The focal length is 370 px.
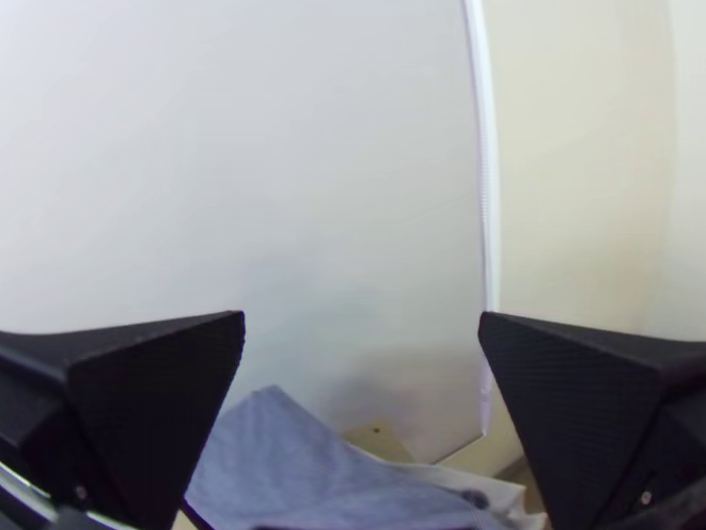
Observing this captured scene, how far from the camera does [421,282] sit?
0.563 metres

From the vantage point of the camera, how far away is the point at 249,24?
32.7 centimetres

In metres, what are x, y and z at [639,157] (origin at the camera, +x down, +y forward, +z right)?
(-0.267, 0.729, 0.766)

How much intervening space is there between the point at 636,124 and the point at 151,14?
1030 mm

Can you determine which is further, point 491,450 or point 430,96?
point 491,450

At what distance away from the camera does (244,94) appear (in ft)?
1.189

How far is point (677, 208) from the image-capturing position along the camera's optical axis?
920mm

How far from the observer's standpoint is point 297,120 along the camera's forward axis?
398mm

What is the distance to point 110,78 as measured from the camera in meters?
0.291

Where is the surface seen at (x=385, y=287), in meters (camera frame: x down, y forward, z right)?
(0.034, 0.538, 0.047)

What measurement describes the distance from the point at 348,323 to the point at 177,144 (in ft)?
1.105

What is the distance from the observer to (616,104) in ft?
2.022

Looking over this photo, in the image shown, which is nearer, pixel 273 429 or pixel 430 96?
pixel 273 429

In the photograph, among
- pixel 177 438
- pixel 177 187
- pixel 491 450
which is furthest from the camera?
pixel 491 450

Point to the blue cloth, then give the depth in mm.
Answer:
(304, 474), 285 mm

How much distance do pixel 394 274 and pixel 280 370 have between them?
0.221m

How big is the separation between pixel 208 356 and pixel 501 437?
105.6 cm

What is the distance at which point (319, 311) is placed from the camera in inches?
20.04
